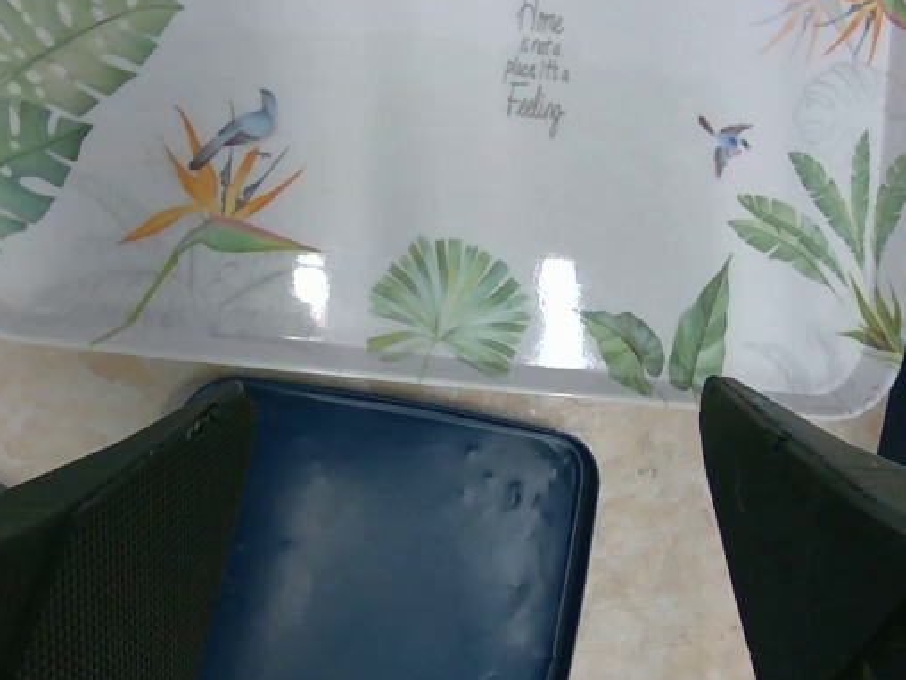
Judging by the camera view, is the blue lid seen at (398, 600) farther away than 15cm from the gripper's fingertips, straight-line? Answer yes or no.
yes
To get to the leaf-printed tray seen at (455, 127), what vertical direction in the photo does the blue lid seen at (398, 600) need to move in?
up
